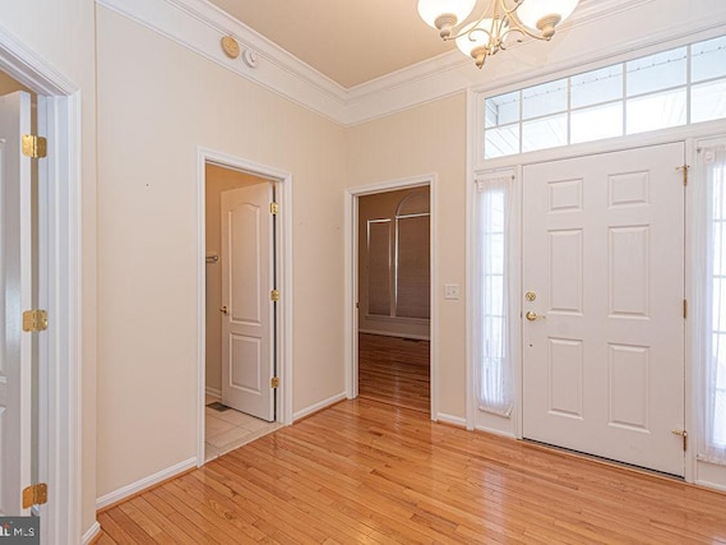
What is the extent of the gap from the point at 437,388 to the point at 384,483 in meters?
1.15

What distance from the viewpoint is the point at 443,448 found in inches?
110

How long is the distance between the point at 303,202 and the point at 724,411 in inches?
133

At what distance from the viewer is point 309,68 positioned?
3343mm

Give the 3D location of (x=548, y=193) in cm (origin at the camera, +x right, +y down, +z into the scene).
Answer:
(142, -61, 278)

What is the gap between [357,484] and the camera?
2.33 meters

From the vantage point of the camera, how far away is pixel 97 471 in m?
2.02

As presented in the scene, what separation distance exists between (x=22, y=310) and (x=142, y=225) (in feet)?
2.65

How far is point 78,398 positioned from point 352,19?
116 inches

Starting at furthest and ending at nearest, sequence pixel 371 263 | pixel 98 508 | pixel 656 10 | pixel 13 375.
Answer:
pixel 371 263
pixel 656 10
pixel 98 508
pixel 13 375

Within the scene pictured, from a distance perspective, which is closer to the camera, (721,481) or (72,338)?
(72,338)

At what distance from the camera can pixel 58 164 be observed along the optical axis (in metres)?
1.65

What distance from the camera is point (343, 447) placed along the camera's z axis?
2.82 meters

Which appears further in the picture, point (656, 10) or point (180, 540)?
point (656, 10)

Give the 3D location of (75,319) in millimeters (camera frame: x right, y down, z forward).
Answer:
(-1365, 224, 1699)

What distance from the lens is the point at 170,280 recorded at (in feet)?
7.82

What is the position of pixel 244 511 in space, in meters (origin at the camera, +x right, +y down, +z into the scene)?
(-0.68, 1.37, 2.06)

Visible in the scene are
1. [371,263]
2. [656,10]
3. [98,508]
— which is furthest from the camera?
[371,263]

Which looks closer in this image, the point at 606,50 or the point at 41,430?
the point at 41,430

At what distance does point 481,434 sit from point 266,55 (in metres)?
3.65

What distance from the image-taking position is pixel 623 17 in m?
2.50

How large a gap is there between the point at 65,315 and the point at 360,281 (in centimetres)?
620

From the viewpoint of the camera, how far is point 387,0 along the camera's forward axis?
2.47m
